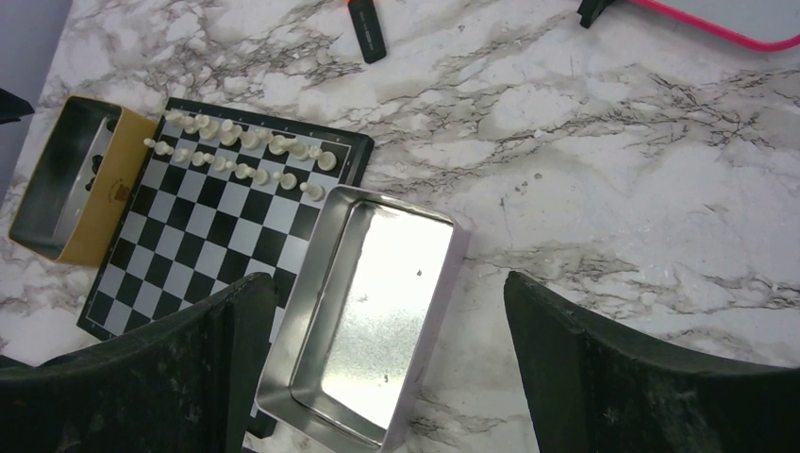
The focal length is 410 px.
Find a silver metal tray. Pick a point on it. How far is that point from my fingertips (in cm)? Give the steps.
Where the fingertips would meet: pixel (387, 281), depth ≈ 14.9 cm
Silver metal tray: pixel (351, 351), depth ≈ 35.1 cm
Forward = object depth - fingertip depth = 35.1 - 14.9 = 20.2 cm
Right of the fingertips ≈ -3.8 cm
Down from the fingertips ≈ 8.6 cm
Total distance = sqrt(forward^2 + right^2 + down^2) = sqrt(20.2^2 + (-3.8)^2 + 8.6^2) = 22.3 cm
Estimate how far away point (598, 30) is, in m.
0.34
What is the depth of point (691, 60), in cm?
31.0
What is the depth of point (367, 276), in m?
0.36
